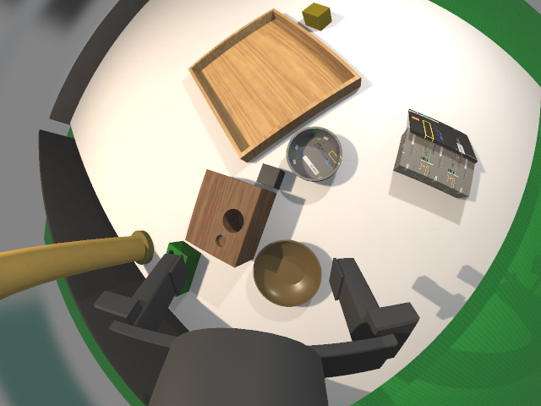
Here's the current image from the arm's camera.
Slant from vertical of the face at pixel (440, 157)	90°
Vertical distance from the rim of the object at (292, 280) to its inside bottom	3 centimeters
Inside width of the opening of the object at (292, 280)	11 centimeters
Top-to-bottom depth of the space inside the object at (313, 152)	3 centimeters
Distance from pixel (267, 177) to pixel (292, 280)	19 centimeters
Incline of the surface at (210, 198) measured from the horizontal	0°
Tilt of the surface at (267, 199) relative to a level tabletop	90°
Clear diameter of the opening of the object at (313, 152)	9 centimeters
